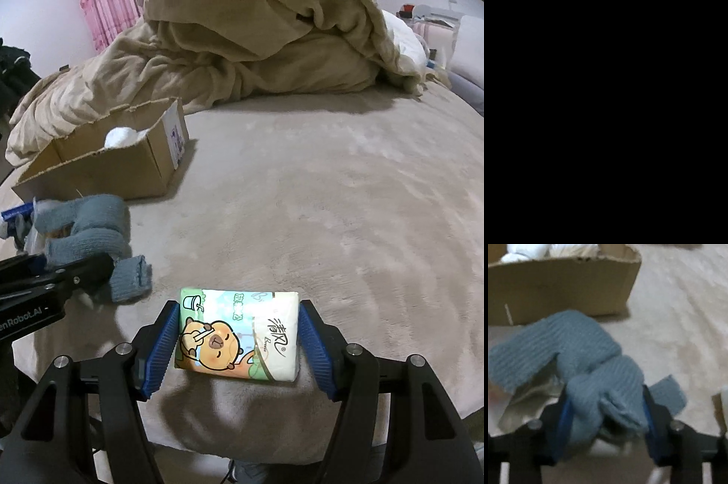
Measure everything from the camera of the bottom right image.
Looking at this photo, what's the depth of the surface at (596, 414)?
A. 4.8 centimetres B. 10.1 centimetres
B
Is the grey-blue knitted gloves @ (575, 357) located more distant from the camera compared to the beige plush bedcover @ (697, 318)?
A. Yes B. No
B
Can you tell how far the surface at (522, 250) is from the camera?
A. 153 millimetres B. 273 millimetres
A
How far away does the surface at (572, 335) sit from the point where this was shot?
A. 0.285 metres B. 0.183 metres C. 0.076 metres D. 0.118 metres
D
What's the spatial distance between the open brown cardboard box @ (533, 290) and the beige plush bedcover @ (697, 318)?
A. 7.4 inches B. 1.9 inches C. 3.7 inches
A
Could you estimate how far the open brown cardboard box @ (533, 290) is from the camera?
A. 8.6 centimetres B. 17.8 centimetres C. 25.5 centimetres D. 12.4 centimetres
D
